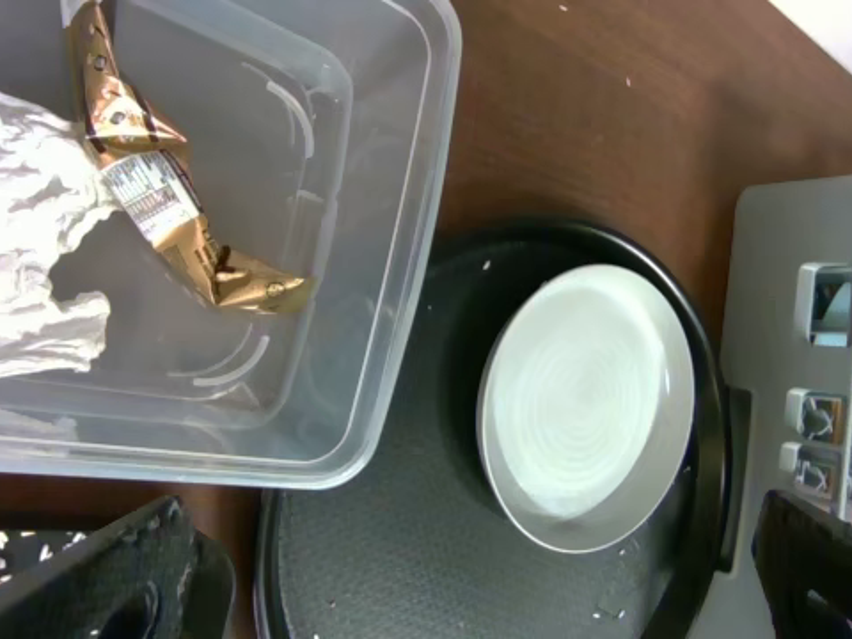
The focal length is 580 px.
The gold wrapper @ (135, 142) is located 204mm from the end effector's fingertips.
